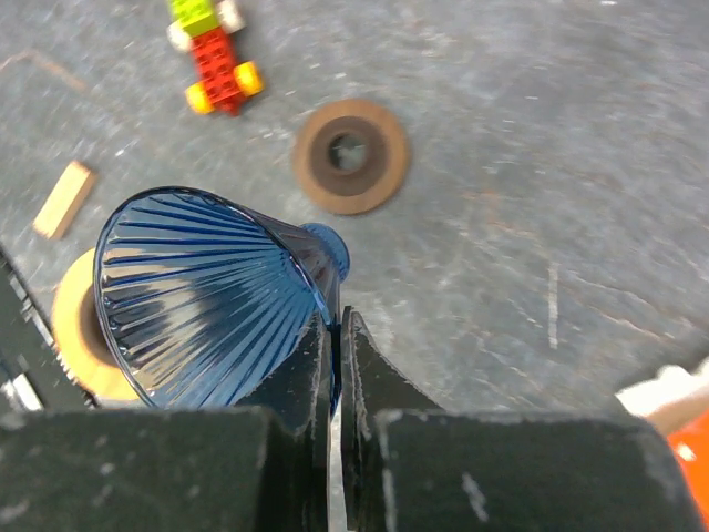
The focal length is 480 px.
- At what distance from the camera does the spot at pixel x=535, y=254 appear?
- 39.6 centimeters
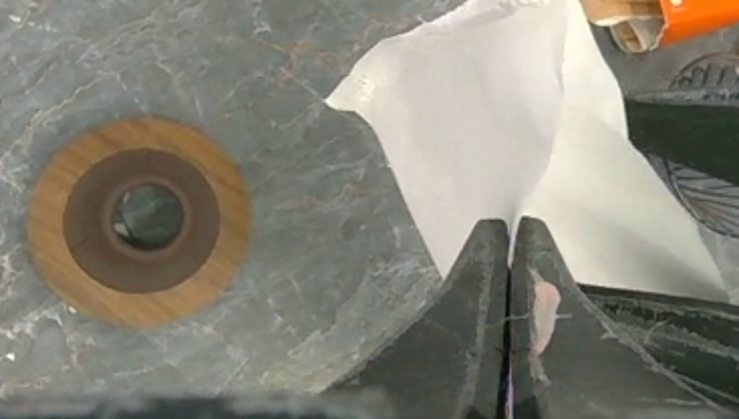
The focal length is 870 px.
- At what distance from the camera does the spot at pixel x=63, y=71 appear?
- 45.1 centimeters
